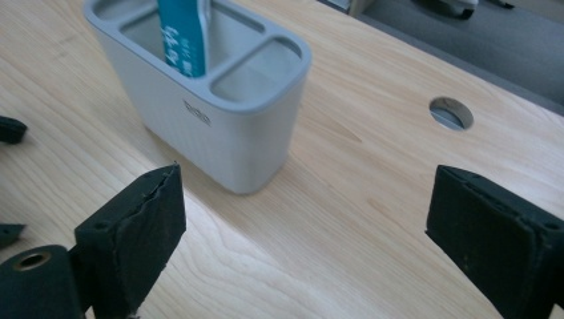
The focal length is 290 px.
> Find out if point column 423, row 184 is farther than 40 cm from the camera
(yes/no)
no
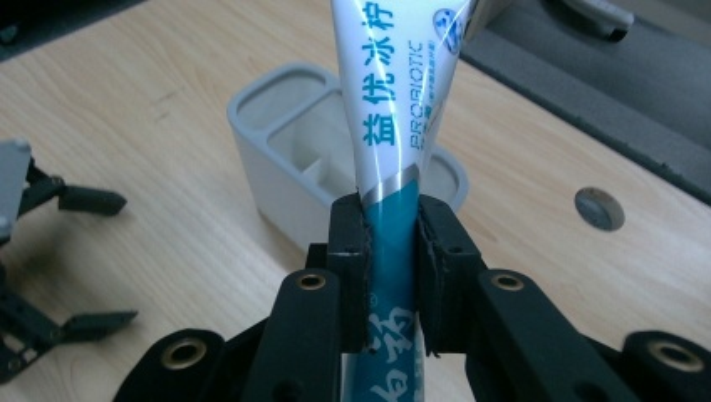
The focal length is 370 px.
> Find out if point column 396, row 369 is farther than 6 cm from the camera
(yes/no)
yes
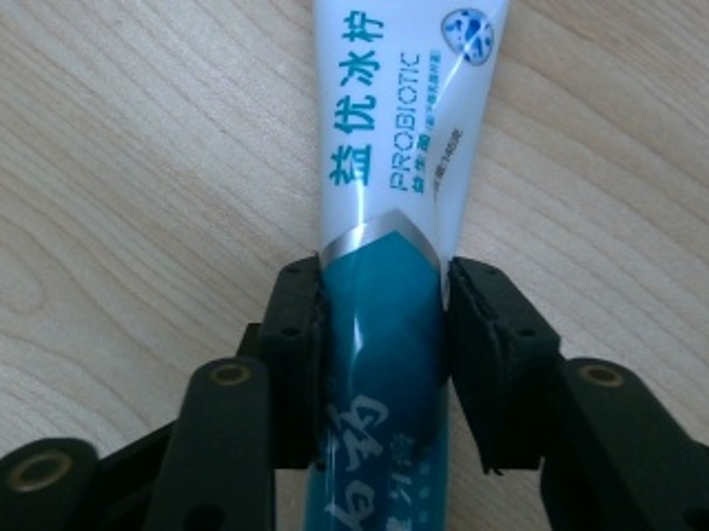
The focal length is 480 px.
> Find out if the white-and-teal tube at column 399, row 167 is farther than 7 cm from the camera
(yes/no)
yes
